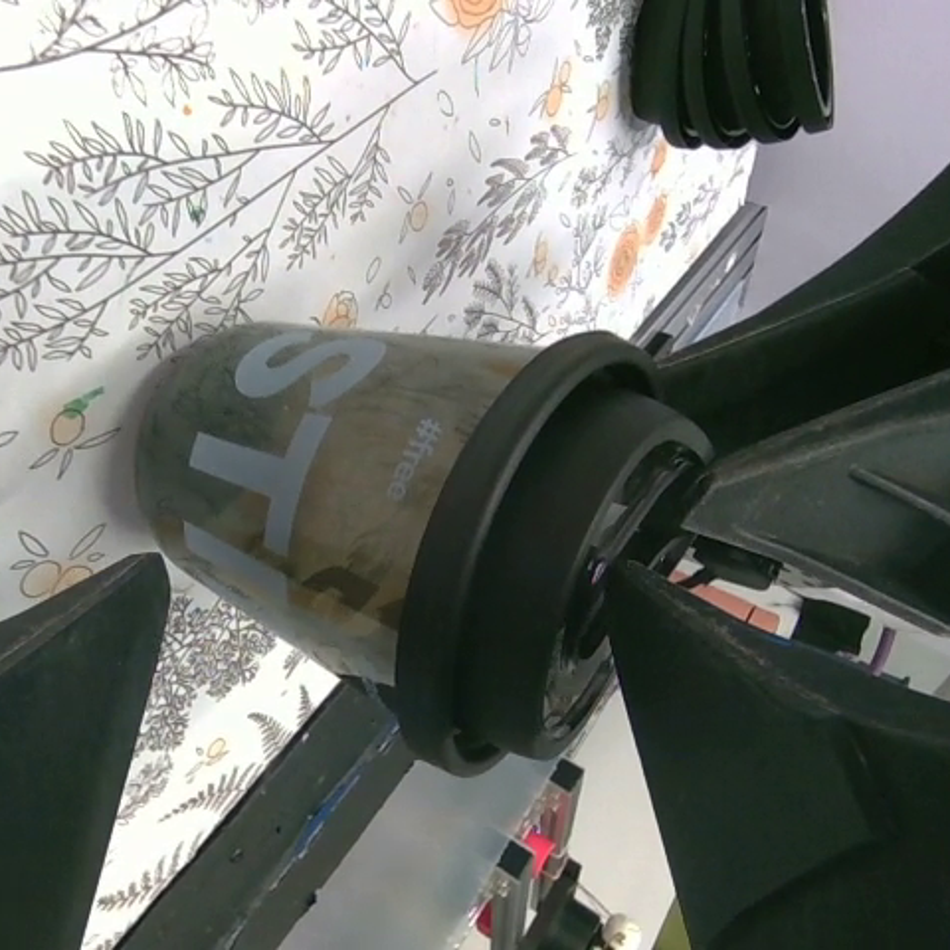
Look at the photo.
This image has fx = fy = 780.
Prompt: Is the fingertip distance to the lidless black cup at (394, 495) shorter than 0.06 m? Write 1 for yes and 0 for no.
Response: 1

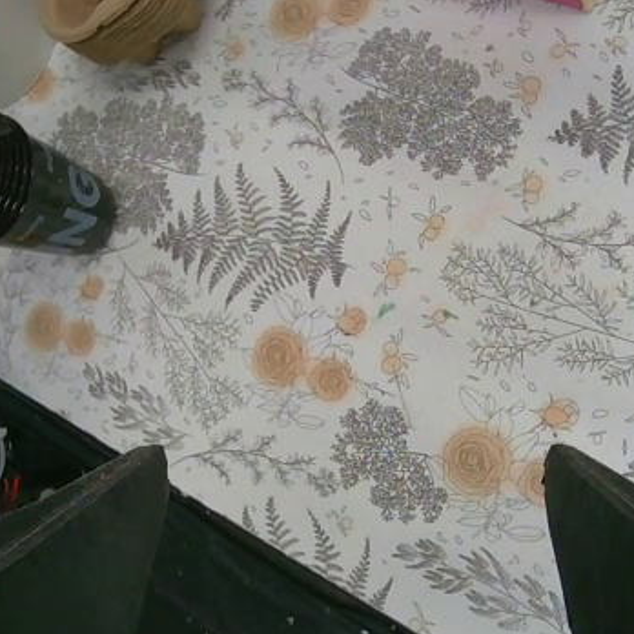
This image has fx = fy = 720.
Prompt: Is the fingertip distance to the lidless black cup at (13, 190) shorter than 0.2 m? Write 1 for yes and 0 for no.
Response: 0

